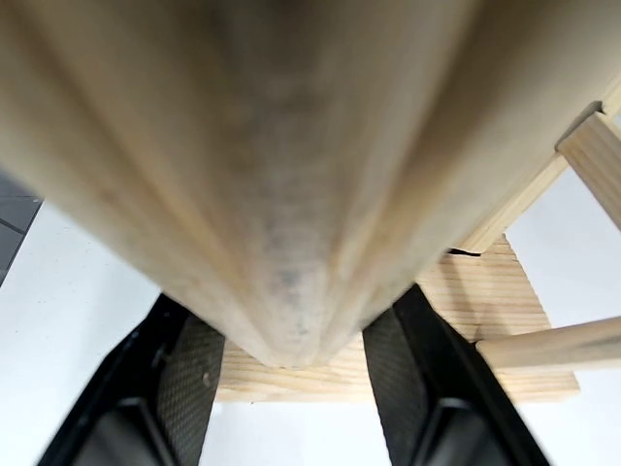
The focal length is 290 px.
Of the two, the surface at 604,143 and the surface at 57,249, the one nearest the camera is the surface at 604,143.
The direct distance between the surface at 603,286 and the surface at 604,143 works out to 17.9 cm.
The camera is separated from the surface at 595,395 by 17.9 cm.
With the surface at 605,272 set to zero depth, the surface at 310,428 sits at -6.6 cm.
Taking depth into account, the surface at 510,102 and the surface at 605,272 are 28.4 cm apart.
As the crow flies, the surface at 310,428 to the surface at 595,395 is 17.7 cm.
